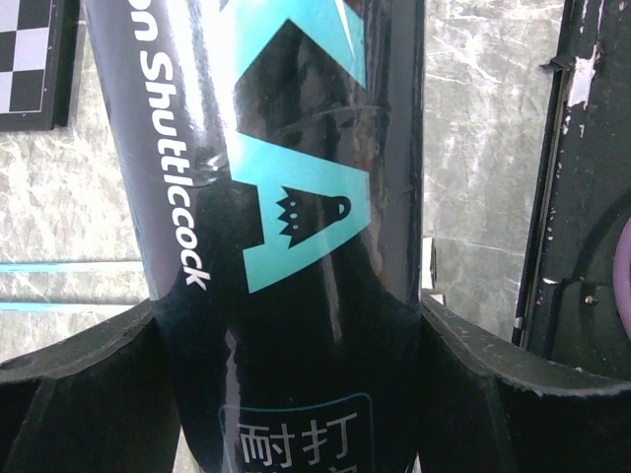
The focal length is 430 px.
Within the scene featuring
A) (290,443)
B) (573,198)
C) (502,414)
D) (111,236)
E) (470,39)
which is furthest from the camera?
(111,236)

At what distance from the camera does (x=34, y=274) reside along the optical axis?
1.209ft

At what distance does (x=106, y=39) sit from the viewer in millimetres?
69

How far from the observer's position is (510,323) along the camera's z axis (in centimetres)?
25.4

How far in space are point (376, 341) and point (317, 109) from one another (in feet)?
0.154

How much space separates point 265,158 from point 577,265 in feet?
0.785

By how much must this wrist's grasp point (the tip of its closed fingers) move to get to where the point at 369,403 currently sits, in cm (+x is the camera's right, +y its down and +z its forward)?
(1.6, 1.7, -5.9)

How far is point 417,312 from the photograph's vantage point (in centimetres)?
9.9

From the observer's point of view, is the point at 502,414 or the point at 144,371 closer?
the point at 502,414

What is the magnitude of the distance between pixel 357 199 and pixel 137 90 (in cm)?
4.0

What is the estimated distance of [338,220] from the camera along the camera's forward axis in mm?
74

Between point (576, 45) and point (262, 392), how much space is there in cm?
27.8

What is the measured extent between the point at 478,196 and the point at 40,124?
0.345 meters

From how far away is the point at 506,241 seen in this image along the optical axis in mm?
258

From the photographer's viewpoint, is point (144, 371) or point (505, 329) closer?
point (144, 371)

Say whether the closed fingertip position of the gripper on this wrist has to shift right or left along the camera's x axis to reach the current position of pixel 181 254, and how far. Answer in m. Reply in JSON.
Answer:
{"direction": "left", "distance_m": 0.020}

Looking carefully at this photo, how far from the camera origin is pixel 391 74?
0.071 m

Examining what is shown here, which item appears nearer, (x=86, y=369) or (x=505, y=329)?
(x=86, y=369)

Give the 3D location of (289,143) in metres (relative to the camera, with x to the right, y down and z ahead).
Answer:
(-0.004, -0.015, 0.067)

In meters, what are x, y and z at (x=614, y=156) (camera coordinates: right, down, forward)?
(0.172, -0.046, 0.241)

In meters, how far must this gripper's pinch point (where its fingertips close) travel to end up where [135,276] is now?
0.232

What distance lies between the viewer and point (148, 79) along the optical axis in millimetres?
67

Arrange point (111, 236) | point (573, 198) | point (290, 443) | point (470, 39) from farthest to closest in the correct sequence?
point (111, 236)
point (470, 39)
point (573, 198)
point (290, 443)

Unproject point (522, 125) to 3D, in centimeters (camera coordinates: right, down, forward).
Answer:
(12.7, -6.8, 25.9)

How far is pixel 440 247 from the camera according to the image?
0.883 feet

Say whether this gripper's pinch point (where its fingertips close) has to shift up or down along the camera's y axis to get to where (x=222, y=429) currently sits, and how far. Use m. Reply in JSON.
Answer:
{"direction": "down", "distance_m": 0.023}
